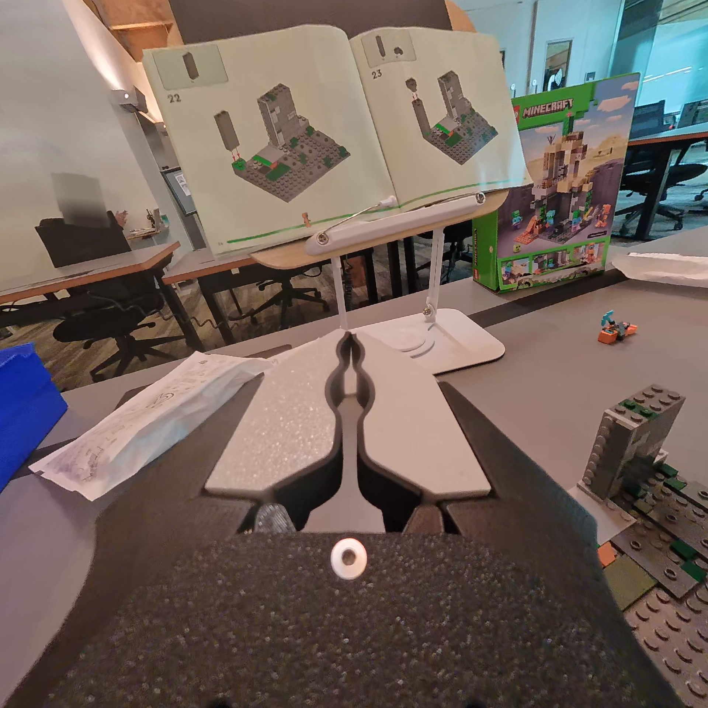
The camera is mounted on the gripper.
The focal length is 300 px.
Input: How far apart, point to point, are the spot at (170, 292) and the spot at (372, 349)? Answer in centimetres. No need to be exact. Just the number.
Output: 193
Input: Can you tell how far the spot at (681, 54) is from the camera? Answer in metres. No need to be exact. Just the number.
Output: 3.95
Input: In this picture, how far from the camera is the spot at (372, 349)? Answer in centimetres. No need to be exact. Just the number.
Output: 11
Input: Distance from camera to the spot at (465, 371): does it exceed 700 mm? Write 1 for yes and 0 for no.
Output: 0
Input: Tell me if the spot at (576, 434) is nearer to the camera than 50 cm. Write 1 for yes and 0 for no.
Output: 1
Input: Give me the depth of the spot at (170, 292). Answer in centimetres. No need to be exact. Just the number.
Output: 169
